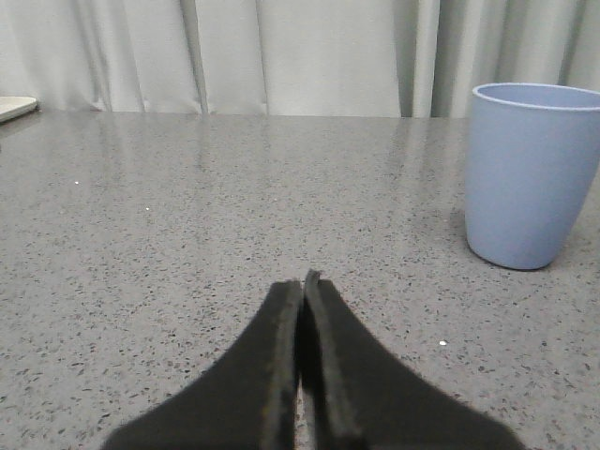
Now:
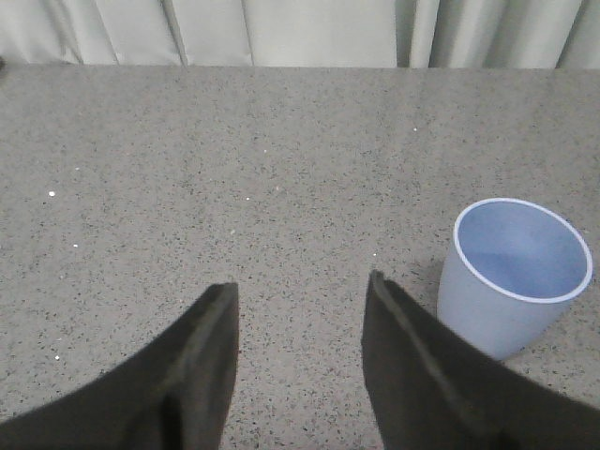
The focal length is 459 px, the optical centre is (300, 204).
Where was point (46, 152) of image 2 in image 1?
[64, 150]
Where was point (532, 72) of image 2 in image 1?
hidden
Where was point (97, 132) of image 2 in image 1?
[116, 142]
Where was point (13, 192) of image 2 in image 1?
[24, 169]
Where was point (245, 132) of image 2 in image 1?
[258, 143]
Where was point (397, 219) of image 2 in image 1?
[413, 187]
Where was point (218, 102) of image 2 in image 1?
[234, 130]
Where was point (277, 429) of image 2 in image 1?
hidden
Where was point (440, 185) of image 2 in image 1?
[453, 170]
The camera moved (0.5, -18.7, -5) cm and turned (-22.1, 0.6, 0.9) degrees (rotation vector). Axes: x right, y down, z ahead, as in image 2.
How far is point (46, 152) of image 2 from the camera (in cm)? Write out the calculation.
Same point in image 1: (64, 150)
Lens distortion: small
Corrected for the turn = (64, 150) rotated by (22.1, -0.6, -0.9) degrees = (24, -45)
Disparity in y = -45 - 152 = -197 px
Pixels from centre = -45 - 204 = -249 px
Depth = (focal length × move down - pixels from centre × move ahead) / disparity = (459 × (-18.7) - (-249) × (-5)) / (-197) = (-8583.3 - 1245) / (-197) = -9828.3 / (-197) = 49.9 cm
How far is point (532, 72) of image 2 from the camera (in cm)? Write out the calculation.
Same point in image 1: hidden, so can't triangulate
Depth by eye ≈ 60.9 cm
